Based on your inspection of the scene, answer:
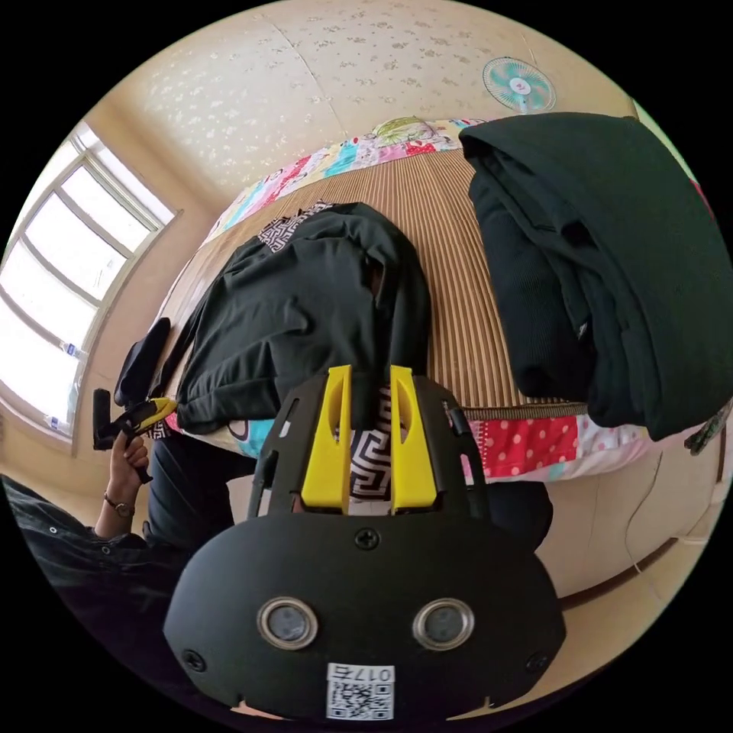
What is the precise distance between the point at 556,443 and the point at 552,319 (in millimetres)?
124

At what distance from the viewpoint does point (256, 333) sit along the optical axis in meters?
0.343

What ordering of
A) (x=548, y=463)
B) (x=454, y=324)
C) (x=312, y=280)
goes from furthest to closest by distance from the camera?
1. (x=312, y=280)
2. (x=454, y=324)
3. (x=548, y=463)

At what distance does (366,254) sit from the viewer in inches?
11.69

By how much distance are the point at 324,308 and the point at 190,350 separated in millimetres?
430

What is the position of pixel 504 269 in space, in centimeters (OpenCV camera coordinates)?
(14.6, -11.4, 18.5)

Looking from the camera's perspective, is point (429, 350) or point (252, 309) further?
point (252, 309)

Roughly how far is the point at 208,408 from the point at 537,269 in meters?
0.507

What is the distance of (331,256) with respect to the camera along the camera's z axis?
322 millimetres

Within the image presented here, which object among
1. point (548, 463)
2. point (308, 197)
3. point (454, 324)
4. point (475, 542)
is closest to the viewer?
point (475, 542)

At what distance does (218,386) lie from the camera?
12.84 inches

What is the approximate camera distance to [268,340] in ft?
1.022

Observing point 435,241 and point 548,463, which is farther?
point 435,241

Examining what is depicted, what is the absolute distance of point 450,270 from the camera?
0.264 metres

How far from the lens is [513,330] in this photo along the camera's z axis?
169mm

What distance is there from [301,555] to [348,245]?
372 millimetres

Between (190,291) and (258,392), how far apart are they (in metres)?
0.762

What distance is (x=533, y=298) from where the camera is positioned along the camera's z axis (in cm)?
15.0

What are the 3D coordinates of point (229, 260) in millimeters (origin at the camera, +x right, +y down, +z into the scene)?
(-438, -367, 545)

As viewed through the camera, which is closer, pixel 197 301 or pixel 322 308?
pixel 322 308

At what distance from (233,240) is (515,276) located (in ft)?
3.172

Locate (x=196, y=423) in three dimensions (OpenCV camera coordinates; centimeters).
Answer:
(-33.7, 9.3, 34.1)

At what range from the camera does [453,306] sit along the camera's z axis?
0.243 m
